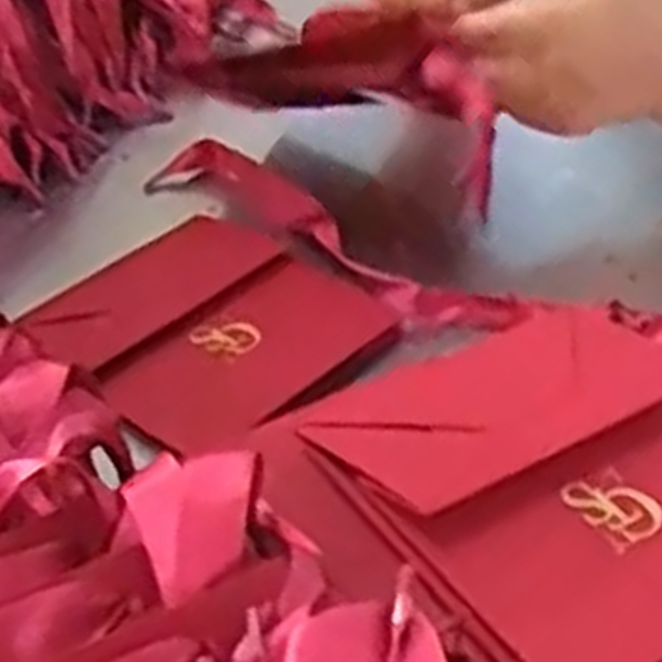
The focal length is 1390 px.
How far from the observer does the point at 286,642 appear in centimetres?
39.6

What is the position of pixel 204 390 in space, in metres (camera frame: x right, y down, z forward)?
(-0.058, 0.027, 0.636)

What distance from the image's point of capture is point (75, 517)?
0.431 m

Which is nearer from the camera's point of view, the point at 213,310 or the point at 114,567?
the point at 114,567

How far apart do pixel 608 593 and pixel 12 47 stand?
18.21 inches

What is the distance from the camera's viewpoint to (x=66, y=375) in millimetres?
497

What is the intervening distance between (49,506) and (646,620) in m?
0.197

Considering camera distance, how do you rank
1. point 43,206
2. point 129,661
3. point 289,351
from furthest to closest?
1. point 43,206
2. point 289,351
3. point 129,661

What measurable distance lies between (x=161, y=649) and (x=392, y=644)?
2.56 inches

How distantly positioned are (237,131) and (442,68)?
0.632ft

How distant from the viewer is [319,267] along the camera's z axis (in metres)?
0.703

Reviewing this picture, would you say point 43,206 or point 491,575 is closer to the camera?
point 491,575

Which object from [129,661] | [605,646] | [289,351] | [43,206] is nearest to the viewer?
[129,661]

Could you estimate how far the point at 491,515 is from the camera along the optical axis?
47.5 centimetres

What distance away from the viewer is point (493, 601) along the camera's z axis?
0.465 m

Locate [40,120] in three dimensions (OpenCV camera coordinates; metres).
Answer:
(-0.168, -0.122, 0.791)

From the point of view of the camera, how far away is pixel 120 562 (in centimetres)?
42.2

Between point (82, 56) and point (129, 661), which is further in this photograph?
point (82, 56)

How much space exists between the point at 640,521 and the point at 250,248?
291 mm

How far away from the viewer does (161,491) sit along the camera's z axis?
43.4 cm

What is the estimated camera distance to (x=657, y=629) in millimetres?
461

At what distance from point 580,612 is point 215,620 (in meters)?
0.132

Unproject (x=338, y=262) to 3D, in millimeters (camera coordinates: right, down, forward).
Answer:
(3, -35, 701)
